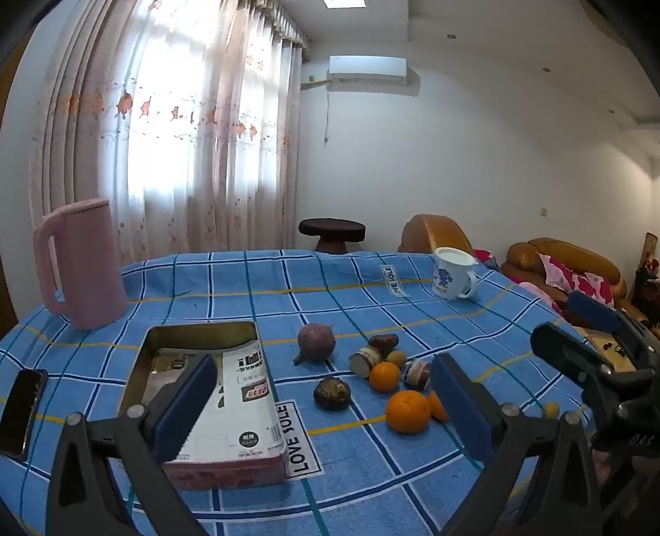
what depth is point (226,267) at I'd estimate 49.3 centimeters.
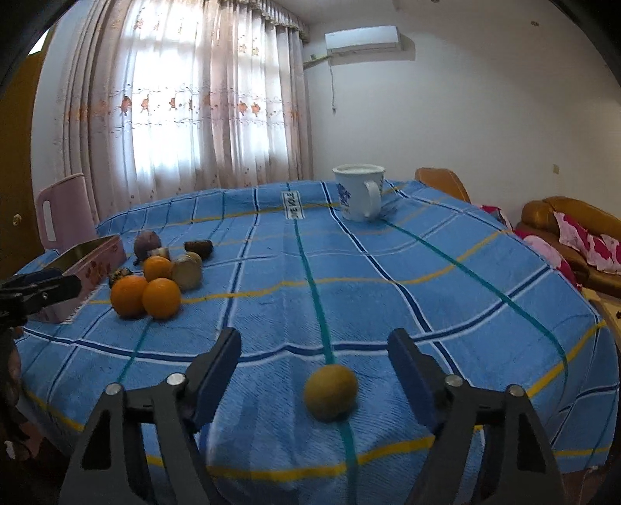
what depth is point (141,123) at I'd estimate 88.6 centimeters.
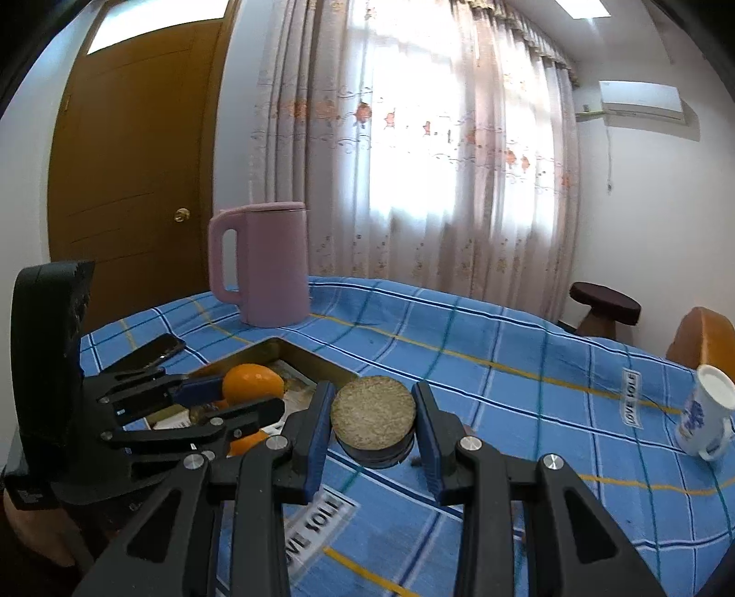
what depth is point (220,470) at I'd estimate 6.7 centimeters.
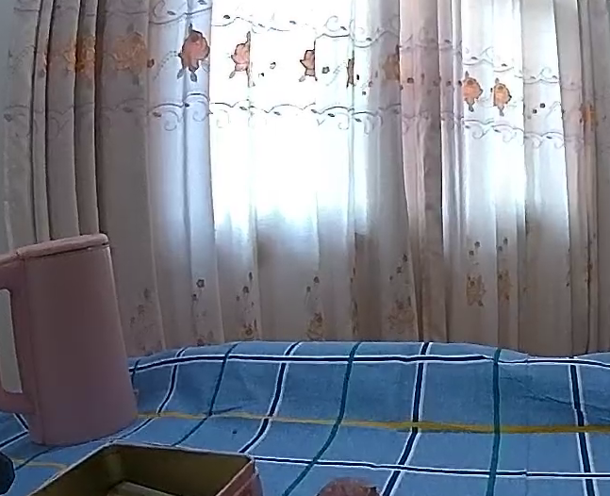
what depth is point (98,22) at I'd estimate 120.9 centimeters.
